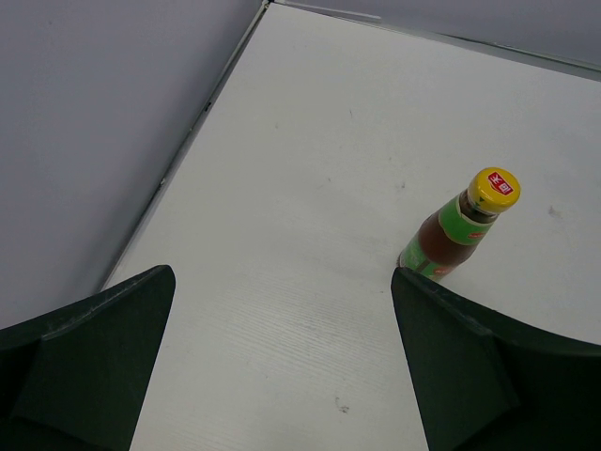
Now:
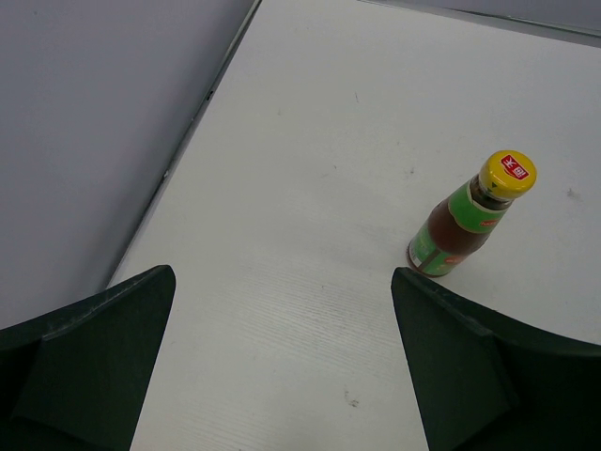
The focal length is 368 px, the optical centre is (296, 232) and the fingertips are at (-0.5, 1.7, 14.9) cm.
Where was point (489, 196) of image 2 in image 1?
[477, 210]
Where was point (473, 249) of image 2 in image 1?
[461, 260]
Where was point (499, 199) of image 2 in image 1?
[486, 213]
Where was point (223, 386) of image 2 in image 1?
[216, 391]
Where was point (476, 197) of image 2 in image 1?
[465, 211]
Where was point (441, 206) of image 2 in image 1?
[432, 218]
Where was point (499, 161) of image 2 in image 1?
[486, 177]
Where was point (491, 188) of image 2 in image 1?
[479, 202]
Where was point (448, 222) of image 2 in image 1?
[438, 233]
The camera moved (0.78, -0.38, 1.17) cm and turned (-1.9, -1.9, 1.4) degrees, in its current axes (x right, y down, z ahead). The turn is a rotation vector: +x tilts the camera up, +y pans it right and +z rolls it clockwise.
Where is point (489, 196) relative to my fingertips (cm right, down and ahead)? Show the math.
In image 1: (477, 210)
Lens distortion: small
Corrected for the turn = (477, 210) rotated by (1.9, 1.9, -1.4) degrees = (492, 193)
Shift in x = 492 - 489 = 3 px, too small to triangulate
Estimated depth ≈ 24.5 cm
Right of the camera ≈ 13.0 cm
Down from the camera ≈ -2.4 cm
From the fingertips = (right, down, depth) - fingertips = (13.0, -2.4, 24.5) - (-0.5, 1.7, 14.9) = (13.5, -4.1, 9.6) cm
Between the fingers? no
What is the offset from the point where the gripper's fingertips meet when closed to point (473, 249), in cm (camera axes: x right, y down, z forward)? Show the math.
In image 1: (461, 260)
Lens distortion: small
Corrected for the turn = (461, 260) rotated by (1.9, 1.9, -1.4) degrees = (476, 244)
Shift in y = 244 - 249 = -5 px, too small to triangulate
Estimated depth ≈ 30.8 cm
Right of the camera ≈ 15.0 cm
Down from the camera ≈ 1.5 cm
From the fingertips = (right, down, depth) - fingertips = (15.0, 1.5, 30.8) - (-0.5, 1.7, 14.9) = (15.5, -0.2, 15.9) cm
Between the fingers? no
